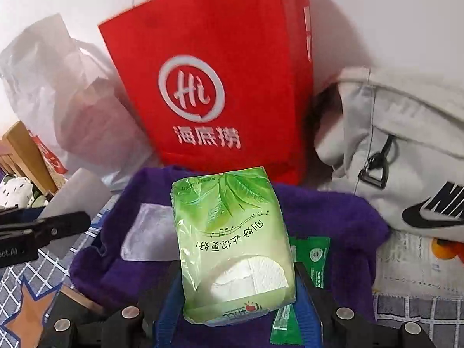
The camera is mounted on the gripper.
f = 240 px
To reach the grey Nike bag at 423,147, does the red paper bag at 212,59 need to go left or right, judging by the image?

right

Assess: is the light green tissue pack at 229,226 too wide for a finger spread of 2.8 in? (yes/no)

no

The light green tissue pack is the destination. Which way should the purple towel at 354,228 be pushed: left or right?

left

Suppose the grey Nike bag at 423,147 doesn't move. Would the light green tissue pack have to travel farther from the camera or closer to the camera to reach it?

farther

